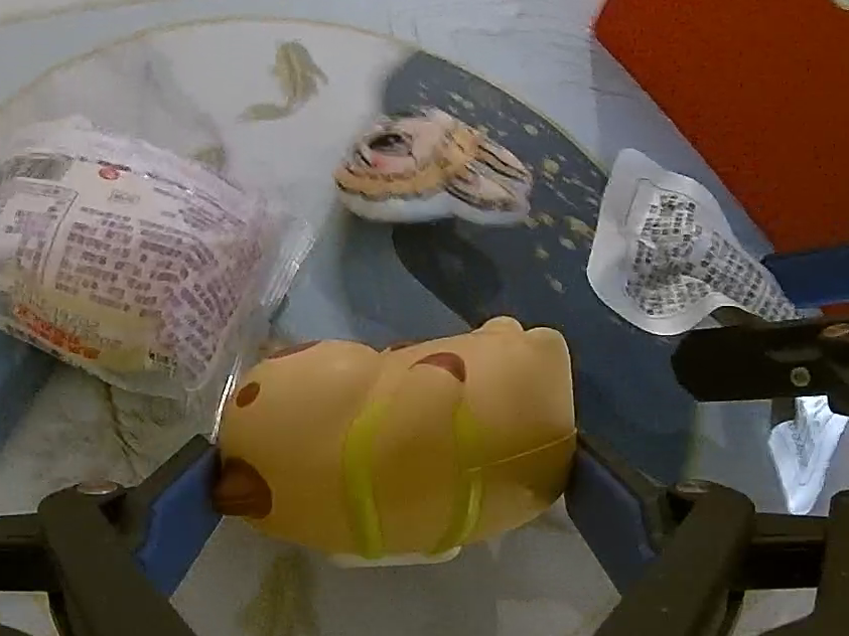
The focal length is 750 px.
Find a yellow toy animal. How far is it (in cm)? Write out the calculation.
Location: (405, 438)
Edges: (221, 472), (575, 424)
Apparent size = sqrt((575 - 221)^2 + (472 - 424)^2) = 357 px
True size ≈ 6.7 cm
Depth = focal length * true size / apparent size = 750 * 6.7 / 357 = 14.1 cm
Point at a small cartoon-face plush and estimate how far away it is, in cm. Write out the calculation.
Location: (429, 177)
Edges: (340, 164), (529, 168)
Apparent size = sqrt((529 - 340)^2 + (168 - 164)^2) = 189 px
True size ≈ 5.7 cm
Depth = focal length * true size / apparent size = 750 * 5.7 / 189 = 22.6 cm
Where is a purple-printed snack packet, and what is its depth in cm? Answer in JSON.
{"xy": [92, 258], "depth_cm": 14.8}
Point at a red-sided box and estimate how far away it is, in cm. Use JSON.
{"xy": [795, 81], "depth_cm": 26.3}
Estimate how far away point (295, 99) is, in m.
0.265
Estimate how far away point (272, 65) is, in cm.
27.3
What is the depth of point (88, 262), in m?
0.148
